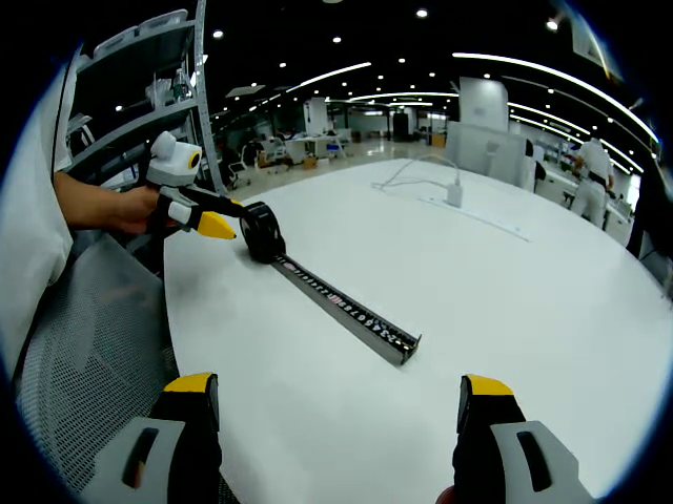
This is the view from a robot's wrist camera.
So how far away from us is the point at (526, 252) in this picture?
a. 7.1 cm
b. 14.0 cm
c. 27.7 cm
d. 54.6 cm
c
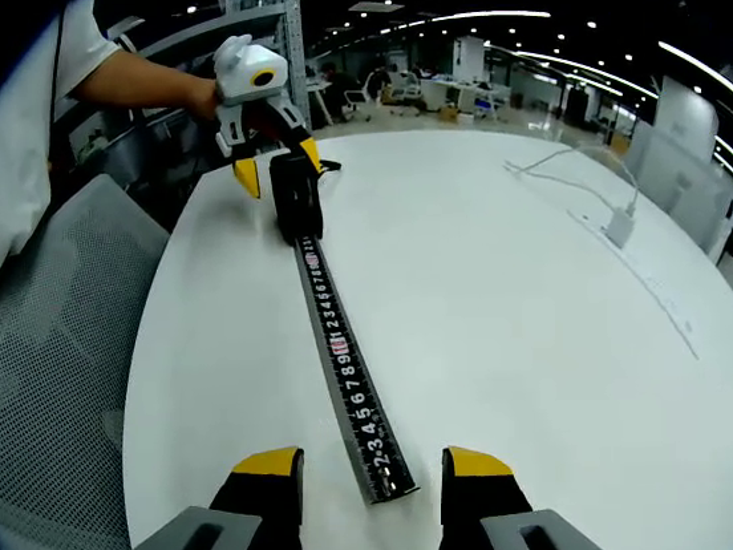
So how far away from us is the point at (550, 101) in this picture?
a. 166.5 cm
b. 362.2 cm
b
